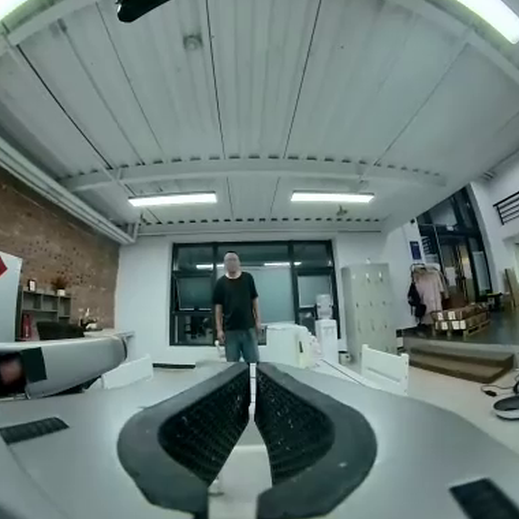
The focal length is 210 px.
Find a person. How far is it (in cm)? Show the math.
Pixel: (238, 303)
Edges: (214, 309), (257, 306)
Size in pixels = sqrt((257 - 214)^2 + (309 - 306)^2) = 43 px
True size: about 50.8 cm
Depth = focal length * true size / size in pixels = 210 * 50.8 / 43 = 248.1 cm
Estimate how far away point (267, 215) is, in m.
3.999
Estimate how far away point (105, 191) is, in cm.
274.5
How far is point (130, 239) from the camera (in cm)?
381.0
